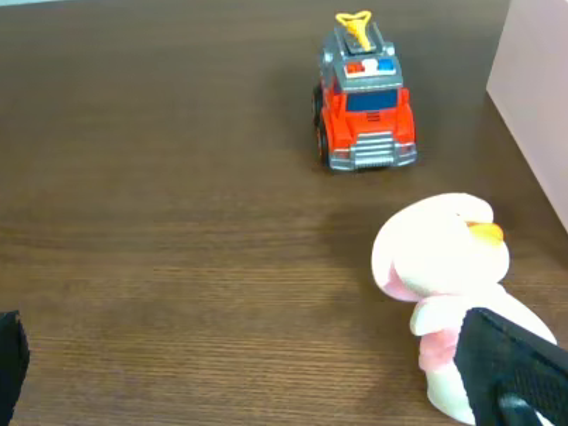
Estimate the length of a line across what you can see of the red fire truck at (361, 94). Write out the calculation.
Actual span ≈ 10.8 cm
Edge pixels: (354, 15), (369, 166)
Span in pixels = √((369 - 354)² + (166 - 15)²) = 152 px
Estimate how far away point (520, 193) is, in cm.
28.7
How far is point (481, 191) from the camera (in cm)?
29.3
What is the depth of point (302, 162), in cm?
33.3
